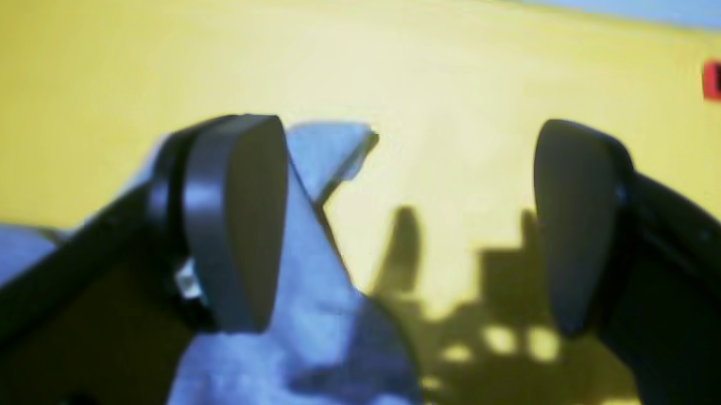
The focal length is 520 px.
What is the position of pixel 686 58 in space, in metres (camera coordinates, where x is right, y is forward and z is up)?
(0.230, 0.340, 0.101)

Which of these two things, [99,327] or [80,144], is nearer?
[99,327]

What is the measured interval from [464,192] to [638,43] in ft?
0.561

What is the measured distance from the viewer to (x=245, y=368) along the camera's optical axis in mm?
284

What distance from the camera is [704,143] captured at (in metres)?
0.321

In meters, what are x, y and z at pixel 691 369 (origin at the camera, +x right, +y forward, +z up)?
(0.044, 0.067, -0.022)

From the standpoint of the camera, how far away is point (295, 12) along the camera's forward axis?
0.352m

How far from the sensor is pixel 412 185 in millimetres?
315

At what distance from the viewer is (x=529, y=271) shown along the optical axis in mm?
299

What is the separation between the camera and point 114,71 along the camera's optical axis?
0.341m

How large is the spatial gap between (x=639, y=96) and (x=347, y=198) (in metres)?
0.208

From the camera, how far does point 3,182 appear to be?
32.2 centimetres

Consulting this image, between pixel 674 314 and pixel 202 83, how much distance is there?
1.042 ft

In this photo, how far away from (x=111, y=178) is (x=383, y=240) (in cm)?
16.6

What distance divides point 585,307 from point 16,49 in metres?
0.386

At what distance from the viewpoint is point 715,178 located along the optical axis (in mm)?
314

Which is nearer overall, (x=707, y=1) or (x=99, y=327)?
(x=99, y=327)

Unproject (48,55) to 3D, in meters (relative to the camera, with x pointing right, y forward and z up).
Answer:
(-0.199, 0.345, 0.095)

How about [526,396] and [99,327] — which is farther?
[526,396]

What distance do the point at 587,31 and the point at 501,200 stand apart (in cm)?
14.4

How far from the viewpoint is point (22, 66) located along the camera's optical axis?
1.125ft
